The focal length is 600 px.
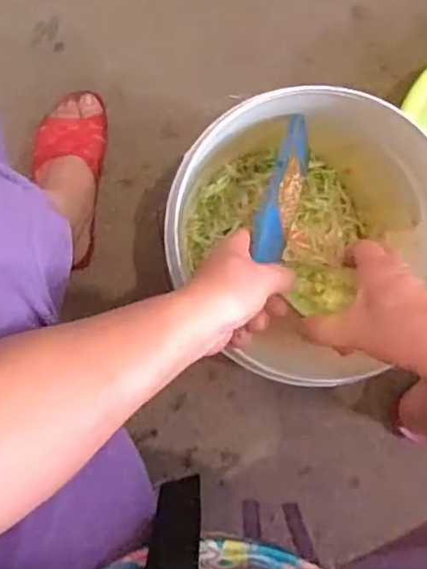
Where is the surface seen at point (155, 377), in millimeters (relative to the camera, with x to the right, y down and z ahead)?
(-35, 52, 366)

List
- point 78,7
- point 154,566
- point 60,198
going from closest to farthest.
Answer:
point 154,566 → point 60,198 → point 78,7

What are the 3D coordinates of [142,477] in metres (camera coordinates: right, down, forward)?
(-0.050, 0.130, 0.443)

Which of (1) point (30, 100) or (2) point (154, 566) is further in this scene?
(1) point (30, 100)

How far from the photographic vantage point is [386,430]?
785 millimetres

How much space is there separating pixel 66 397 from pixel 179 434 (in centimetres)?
46.9

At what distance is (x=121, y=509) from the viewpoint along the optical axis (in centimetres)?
42.0

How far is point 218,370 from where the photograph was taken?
776 mm

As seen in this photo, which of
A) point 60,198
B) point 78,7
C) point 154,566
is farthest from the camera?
point 78,7

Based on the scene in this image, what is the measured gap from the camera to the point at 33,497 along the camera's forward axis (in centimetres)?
31.4

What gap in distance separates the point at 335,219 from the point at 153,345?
0.414 meters

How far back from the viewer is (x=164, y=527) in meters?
0.430

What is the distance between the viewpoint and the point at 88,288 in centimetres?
74.6

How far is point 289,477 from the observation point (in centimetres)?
78.2

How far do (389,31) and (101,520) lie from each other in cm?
68.7

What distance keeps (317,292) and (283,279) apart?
3.3 cm

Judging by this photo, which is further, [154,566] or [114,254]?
[114,254]

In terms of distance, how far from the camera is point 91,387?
1.059ft

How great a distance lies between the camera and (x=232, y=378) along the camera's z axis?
77.9 centimetres

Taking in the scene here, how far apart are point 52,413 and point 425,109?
0.571m

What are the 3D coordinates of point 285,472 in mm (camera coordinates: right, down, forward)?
(84, 221, 781)

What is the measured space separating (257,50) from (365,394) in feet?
1.505

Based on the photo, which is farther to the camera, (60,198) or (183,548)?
(60,198)
